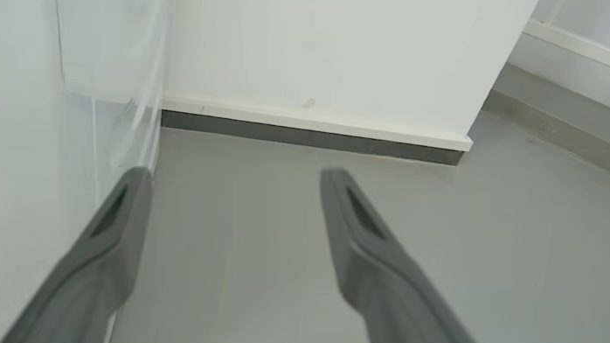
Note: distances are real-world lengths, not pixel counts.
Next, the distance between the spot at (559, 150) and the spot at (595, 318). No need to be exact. Around 57 centimeters
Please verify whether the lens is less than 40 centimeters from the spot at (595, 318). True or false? False
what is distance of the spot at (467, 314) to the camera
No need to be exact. Around 72 centimeters
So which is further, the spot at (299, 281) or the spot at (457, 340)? The spot at (299, 281)
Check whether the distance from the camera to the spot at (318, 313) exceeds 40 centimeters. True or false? True
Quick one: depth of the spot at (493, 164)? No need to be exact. Around 111 centimeters
